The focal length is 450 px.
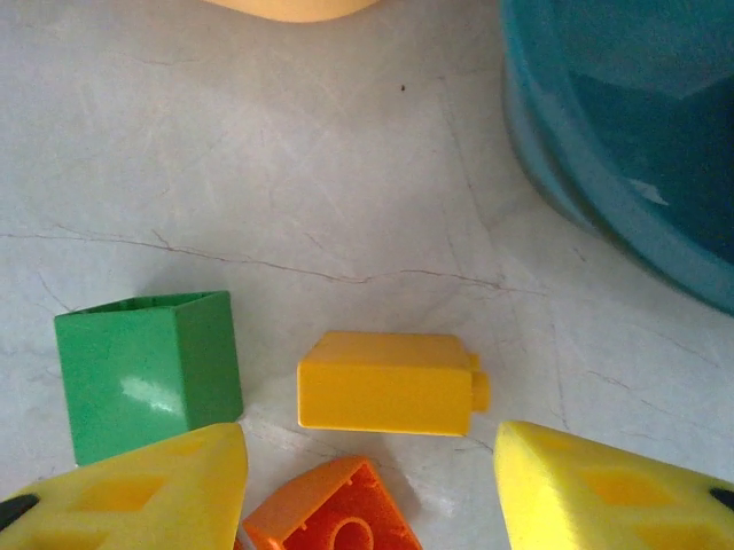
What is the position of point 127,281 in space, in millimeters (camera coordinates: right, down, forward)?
(-72, 1, 137)

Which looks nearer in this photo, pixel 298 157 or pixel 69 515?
pixel 69 515

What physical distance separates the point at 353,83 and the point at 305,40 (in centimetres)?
1.8

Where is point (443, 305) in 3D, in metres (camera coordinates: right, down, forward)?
(0.023, 0.008, 0.126)

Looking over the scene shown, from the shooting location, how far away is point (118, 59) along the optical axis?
5.13 inches

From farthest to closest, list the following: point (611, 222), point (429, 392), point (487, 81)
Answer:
1. point (487, 81)
2. point (429, 392)
3. point (611, 222)

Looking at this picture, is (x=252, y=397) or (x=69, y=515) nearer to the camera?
(x=69, y=515)

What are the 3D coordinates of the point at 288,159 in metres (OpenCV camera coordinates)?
(-0.021, -0.033, 0.127)

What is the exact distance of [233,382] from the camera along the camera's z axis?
0.131 meters

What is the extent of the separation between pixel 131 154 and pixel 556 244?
0.125 meters

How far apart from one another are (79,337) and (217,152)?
61 mm

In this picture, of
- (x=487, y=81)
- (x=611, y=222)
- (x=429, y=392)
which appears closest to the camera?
(x=611, y=222)

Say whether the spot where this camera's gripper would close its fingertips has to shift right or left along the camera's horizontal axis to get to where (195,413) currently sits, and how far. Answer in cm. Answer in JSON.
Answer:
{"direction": "left", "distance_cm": 4.2}

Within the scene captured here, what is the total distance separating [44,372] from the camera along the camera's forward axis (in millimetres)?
144

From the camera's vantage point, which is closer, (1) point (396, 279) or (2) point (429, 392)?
(2) point (429, 392)

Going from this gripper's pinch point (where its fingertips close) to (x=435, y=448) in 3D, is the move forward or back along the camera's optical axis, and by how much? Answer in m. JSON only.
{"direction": "forward", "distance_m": 0.038}

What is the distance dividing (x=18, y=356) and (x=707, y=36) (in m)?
0.216

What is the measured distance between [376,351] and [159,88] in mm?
98

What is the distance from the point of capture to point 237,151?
129mm

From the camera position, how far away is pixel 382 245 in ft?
0.415

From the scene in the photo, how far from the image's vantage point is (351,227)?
127 mm

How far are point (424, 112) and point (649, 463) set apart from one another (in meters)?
0.094

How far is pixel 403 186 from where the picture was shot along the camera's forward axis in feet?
0.407

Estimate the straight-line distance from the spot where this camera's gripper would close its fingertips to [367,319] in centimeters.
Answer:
4.3

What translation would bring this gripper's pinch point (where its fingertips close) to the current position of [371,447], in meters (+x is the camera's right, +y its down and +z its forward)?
(0.001, 0.016, 0.040)

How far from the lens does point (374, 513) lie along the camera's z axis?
0.122m

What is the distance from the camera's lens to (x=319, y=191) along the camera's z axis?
12.7 cm
